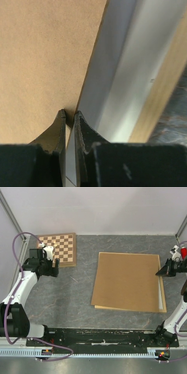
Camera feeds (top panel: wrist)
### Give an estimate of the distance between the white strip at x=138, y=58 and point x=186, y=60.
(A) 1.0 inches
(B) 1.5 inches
B

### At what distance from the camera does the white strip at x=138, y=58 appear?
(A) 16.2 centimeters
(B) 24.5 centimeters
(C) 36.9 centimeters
A

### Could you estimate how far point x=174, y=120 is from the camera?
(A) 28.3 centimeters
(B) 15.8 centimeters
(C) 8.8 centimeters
B

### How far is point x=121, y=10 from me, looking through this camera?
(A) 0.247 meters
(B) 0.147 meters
B

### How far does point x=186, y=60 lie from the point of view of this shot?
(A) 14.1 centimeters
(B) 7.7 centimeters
A

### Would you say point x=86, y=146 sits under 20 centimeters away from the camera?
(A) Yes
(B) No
A

